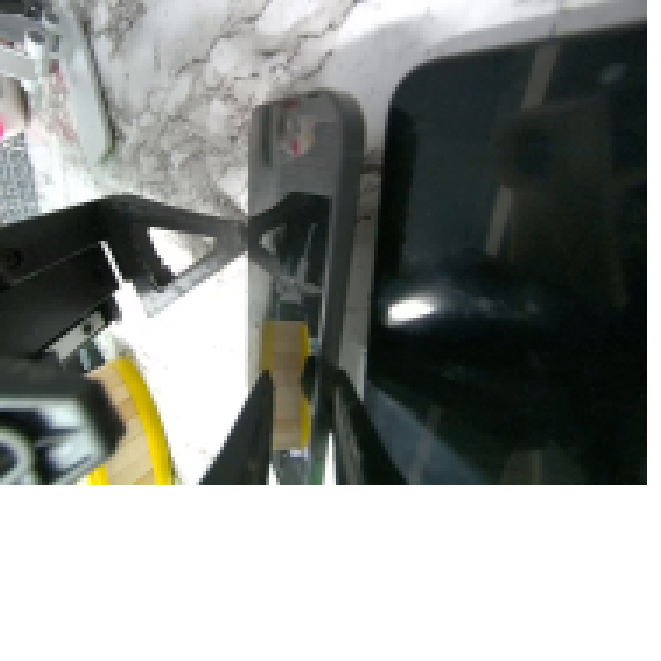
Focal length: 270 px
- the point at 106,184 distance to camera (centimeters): 24.4
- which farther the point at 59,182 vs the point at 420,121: point at 59,182
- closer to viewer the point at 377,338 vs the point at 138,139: point at 377,338
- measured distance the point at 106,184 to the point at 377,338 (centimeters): 28.6
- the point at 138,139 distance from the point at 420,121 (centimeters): 20.4
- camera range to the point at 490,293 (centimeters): 7.3
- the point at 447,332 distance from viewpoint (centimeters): 8.2
